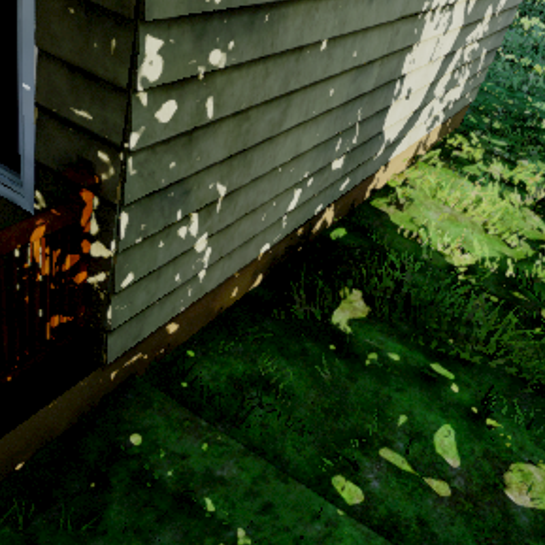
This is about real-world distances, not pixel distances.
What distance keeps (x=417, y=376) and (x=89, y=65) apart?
3172 millimetres

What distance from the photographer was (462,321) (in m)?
5.07

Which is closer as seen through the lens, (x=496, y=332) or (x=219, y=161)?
(x=219, y=161)

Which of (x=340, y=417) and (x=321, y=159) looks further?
(x=321, y=159)

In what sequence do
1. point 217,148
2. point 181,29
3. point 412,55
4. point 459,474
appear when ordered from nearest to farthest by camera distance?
point 181,29 < point 217,148 < point 459,474 < point 412,55

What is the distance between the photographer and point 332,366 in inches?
173

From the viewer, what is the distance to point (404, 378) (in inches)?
177

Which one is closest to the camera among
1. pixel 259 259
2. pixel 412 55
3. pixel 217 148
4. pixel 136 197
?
pixel 136 197

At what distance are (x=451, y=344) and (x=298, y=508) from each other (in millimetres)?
2095

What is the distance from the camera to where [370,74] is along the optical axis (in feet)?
16.3

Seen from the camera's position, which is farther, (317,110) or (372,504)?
(317,110)

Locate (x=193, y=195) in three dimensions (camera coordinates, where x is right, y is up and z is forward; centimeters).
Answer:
(-44, 39, 330)

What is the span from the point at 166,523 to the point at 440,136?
7.27 meters

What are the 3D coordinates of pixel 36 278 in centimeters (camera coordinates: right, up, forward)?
(-109, -3, 272)

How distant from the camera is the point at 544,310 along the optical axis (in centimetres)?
588

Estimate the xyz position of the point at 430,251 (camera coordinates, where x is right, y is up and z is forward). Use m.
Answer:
(1.52, 0.15, 6.19)

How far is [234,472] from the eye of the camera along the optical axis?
131 inches

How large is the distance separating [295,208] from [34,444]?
275cm

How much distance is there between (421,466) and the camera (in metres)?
3.81

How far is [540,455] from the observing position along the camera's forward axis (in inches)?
165

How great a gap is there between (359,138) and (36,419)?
3697 millimetres

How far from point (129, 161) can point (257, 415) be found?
1868mm

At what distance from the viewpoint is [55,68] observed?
262 centimetres
